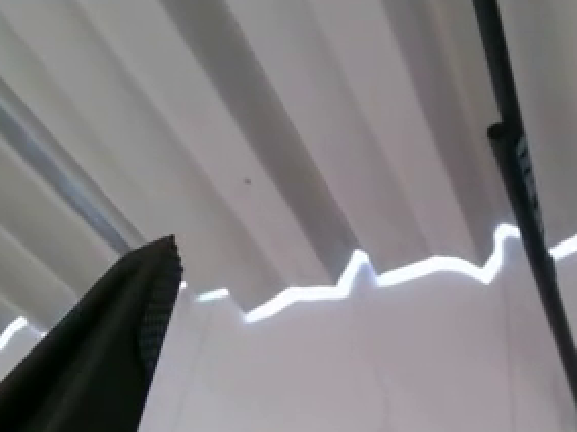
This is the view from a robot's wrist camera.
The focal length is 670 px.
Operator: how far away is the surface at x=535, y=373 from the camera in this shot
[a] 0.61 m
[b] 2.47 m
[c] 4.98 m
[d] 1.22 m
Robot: d
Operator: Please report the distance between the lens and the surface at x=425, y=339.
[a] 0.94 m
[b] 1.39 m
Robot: b
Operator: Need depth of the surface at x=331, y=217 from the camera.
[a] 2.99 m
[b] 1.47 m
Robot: b
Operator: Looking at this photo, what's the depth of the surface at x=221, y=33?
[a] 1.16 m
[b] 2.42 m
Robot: a
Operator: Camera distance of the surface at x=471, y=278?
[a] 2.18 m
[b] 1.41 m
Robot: b
